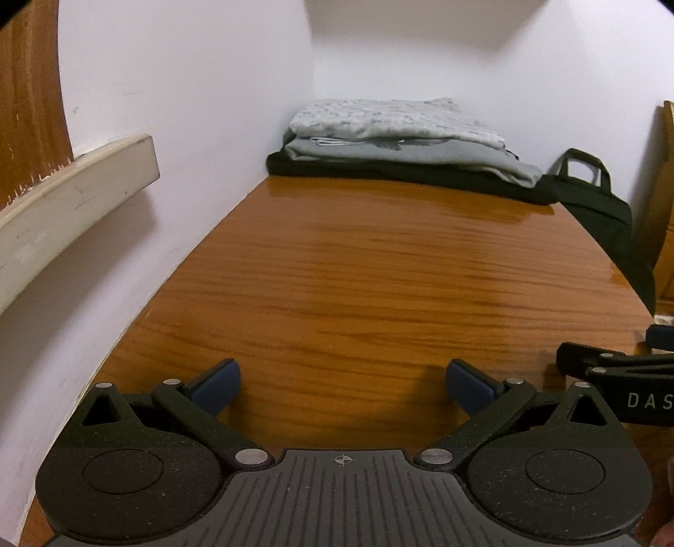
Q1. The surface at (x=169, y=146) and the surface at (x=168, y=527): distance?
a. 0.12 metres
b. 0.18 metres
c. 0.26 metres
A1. c

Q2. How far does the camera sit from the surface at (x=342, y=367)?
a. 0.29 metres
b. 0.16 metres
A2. b

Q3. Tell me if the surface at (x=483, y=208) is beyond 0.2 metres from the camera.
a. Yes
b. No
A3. a

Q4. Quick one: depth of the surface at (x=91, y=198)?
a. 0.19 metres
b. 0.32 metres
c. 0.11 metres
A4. c

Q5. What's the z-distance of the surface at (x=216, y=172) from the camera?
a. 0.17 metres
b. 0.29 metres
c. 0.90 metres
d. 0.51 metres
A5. b

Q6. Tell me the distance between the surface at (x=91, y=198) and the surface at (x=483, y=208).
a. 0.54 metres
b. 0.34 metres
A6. b

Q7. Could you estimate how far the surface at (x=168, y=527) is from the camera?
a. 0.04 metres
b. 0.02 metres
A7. a

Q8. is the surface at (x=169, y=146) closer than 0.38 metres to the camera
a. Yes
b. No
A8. a

